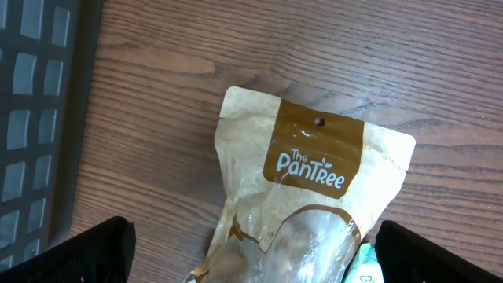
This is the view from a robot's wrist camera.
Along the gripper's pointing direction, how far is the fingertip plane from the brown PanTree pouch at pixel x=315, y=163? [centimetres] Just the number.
8.6

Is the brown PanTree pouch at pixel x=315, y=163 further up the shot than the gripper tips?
yes

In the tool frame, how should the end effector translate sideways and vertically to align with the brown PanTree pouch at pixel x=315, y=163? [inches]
right: 1.8; down: 0.9

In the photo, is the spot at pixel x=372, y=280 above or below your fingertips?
below

